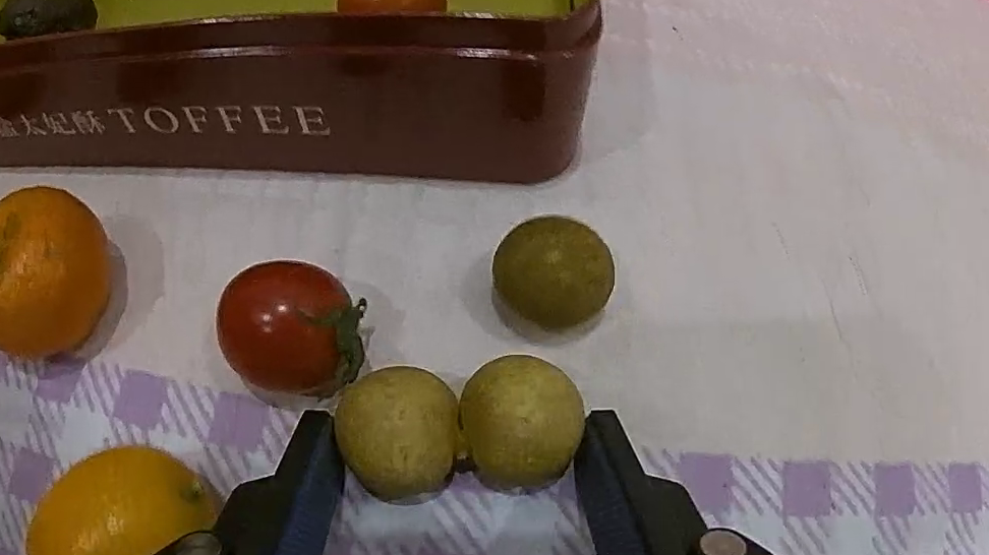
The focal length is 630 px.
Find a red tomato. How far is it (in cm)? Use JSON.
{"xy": [288, 323], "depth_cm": 11.5}
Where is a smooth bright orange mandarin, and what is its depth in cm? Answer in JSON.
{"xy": [34, 268], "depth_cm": 11.5}
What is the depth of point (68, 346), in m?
0.127
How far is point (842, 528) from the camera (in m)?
0.112
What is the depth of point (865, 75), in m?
0.181
